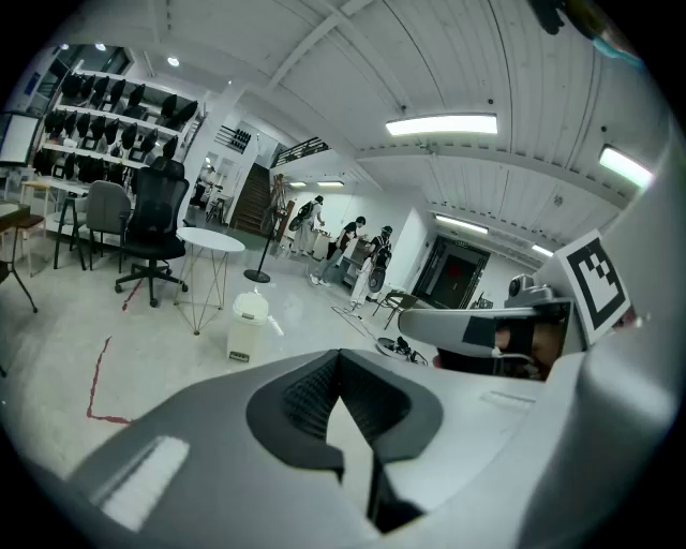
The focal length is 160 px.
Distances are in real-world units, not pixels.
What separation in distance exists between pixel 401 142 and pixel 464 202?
1970 millimetres

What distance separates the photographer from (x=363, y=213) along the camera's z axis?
4176 mm

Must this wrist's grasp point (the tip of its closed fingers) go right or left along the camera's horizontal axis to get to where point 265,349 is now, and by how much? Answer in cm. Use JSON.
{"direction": "left", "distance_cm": 60.5}

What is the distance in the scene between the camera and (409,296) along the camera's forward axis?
96.16 inches

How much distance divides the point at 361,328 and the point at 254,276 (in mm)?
1736

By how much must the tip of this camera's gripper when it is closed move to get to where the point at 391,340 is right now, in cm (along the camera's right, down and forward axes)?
(66.5, 86.4, 188.7)

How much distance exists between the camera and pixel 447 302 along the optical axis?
20.141 feet

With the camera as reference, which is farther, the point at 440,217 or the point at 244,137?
the point at 244,137

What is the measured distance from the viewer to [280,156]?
21.329ft

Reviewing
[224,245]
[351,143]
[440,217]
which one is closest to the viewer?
[224,245]

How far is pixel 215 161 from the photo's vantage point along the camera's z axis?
4802mm

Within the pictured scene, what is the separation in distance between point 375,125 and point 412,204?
191.5cm

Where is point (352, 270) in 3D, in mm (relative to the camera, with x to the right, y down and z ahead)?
(276, -19, 4019)

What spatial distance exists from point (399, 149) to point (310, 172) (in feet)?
12.252

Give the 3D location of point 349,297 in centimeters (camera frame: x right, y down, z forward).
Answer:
(18.9, 55.4, 339.0)

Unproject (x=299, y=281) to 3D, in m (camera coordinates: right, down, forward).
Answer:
(-0.790, 0.191, 3.020)

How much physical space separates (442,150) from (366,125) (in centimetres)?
124.5

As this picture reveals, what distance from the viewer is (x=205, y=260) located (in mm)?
1977

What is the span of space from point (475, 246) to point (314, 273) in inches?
194.52

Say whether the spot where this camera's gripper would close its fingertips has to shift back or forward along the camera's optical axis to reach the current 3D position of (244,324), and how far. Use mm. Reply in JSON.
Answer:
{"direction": "forward", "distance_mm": 711}

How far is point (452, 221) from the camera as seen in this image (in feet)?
10.332

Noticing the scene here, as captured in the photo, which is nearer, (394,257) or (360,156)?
(360,156)

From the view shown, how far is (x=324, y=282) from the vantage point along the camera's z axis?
3.628 m

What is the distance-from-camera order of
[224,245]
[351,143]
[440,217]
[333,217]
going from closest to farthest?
[224,245] → [351,143] → [440,217] → [333,217]

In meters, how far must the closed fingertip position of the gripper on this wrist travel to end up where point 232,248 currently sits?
1.137

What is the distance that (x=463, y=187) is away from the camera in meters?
2.407

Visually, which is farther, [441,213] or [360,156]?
[441,213]
